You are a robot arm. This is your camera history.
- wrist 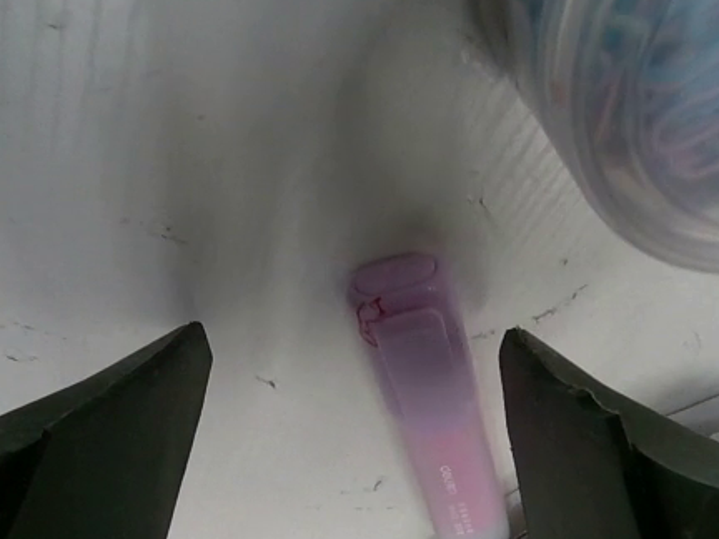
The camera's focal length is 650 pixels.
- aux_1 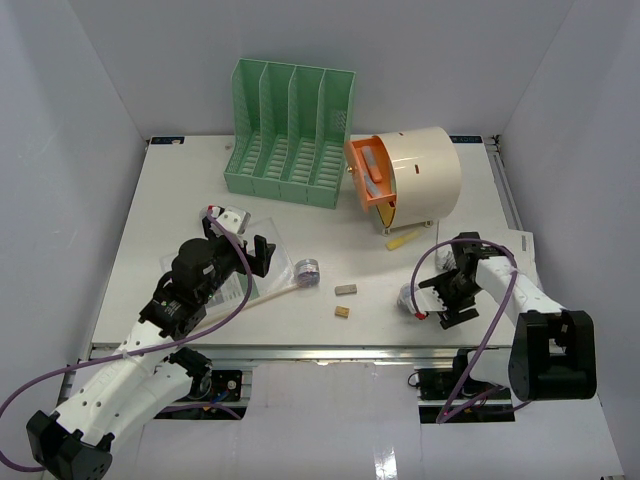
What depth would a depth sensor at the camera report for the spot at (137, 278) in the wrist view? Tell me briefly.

0.150 m, roughly.

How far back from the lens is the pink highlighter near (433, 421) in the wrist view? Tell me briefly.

Its depth is about 0.162 m.

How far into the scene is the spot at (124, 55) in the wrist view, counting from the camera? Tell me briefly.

That's 0.118 m.

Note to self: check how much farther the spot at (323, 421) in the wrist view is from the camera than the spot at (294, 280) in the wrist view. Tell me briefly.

Close to 0.032 m.

